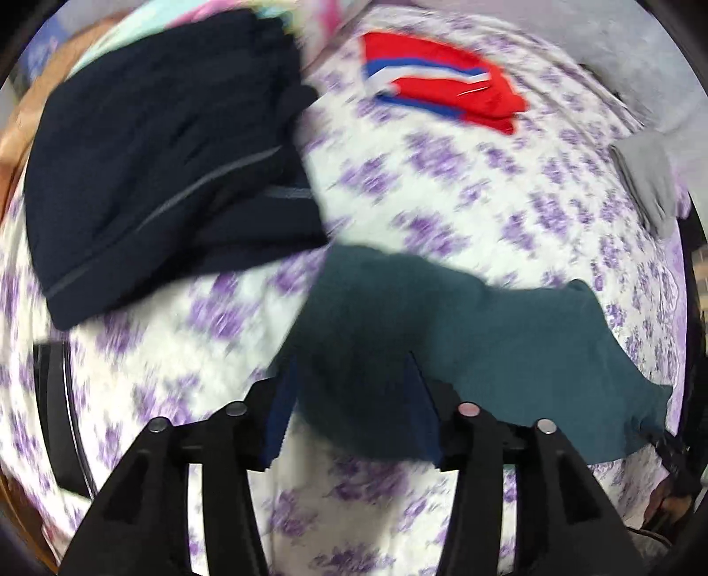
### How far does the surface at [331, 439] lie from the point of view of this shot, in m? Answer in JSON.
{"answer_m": 0.170}

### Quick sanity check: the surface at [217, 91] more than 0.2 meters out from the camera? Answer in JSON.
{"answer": false}

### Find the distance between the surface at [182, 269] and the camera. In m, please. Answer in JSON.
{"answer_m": 0.164}

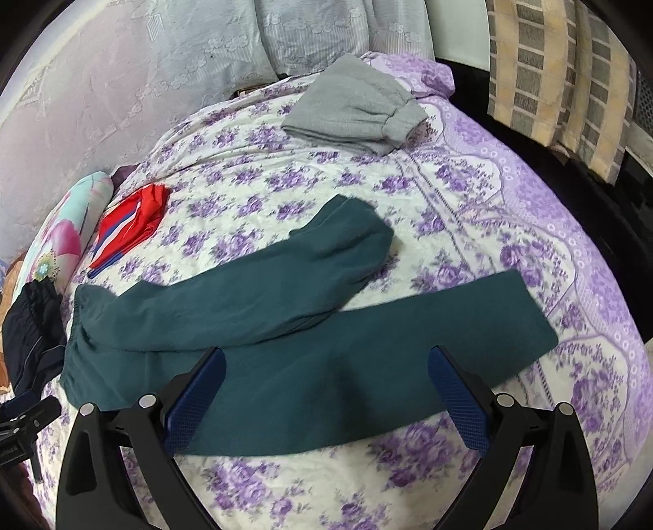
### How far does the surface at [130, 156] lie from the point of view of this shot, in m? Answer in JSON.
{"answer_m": 0.513}

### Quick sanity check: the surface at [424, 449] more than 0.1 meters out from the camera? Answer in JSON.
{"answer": true}

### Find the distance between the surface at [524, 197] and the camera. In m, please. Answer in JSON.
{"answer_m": 0.291}

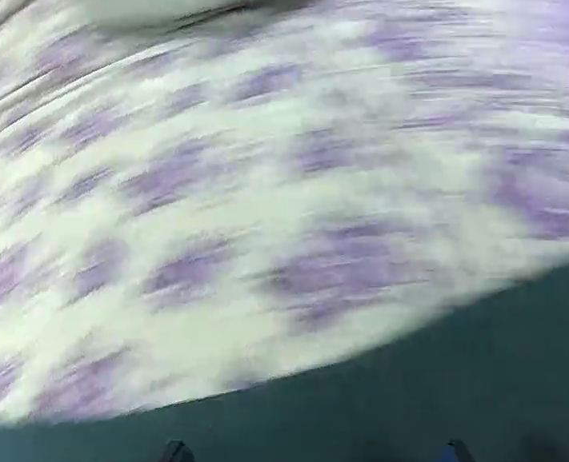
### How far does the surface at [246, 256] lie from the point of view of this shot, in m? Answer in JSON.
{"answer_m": 0.258}

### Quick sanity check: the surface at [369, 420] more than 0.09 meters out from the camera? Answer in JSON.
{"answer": true}

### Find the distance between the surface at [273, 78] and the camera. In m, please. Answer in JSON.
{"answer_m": 0.356}

